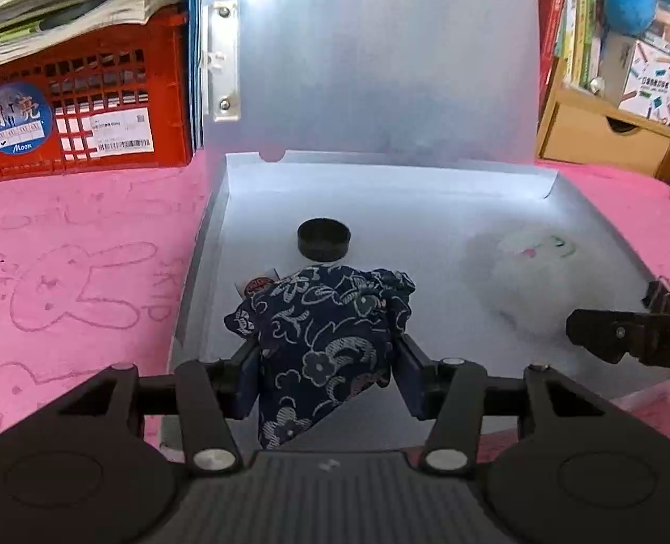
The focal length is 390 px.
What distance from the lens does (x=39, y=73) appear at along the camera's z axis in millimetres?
243

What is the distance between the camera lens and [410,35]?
28.7 cm

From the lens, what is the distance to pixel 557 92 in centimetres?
34.4

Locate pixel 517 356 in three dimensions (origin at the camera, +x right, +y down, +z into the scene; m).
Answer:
(0.102, 0.048, 0.200)

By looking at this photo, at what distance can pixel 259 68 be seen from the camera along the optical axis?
0.268 meters

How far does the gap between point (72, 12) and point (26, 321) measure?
0.724ft

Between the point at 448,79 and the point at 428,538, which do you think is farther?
the point at 448,79

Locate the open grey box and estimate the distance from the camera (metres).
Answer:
(590, 215), 0.275 metres

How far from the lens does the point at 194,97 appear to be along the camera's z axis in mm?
290

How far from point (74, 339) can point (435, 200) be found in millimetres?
268

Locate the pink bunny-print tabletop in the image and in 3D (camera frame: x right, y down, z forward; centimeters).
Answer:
(58,289), at (-17.6, 1.3, 20.6)

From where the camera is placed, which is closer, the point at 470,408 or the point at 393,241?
the point at 470,408

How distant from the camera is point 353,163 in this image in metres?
0.293

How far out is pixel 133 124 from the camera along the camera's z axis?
0.295 metres

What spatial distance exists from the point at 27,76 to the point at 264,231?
0.899 ft

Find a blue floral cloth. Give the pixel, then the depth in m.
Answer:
[327,331], 0.130 m

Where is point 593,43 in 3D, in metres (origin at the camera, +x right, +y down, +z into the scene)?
(0.330, -0.283, 0.354)

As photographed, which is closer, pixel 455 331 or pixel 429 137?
pixel 455 331

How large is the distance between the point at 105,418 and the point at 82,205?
0.895 feet

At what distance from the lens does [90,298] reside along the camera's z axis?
205mm
